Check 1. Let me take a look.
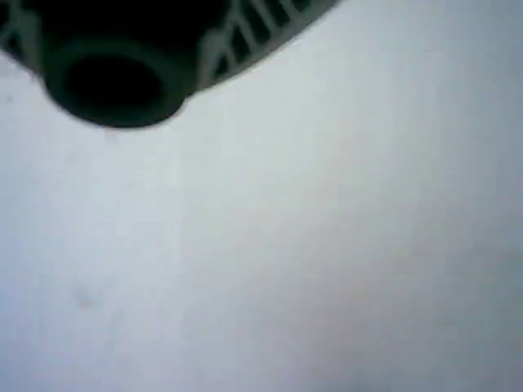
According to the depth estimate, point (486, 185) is 28.2 centimetres from the camera.
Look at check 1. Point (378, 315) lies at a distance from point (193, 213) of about 15.6 centimetres.
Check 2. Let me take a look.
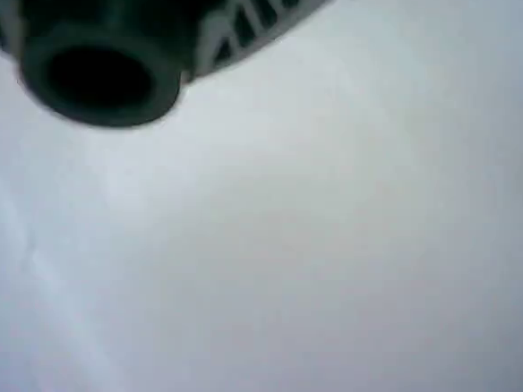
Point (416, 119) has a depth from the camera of 16.2 centimetres.
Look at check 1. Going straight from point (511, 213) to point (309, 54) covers 19.6 centimetres.
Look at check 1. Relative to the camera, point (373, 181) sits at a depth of 28.0 centimetres.
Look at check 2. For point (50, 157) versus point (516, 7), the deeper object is point (50, 157).
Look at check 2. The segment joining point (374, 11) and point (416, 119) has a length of 4.6 centimetres.
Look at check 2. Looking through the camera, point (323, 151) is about 17.2 centimetres away.
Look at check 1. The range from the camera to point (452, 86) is 28.5 centimetres.
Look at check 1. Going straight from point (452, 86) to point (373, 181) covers 9.6 centimetres.
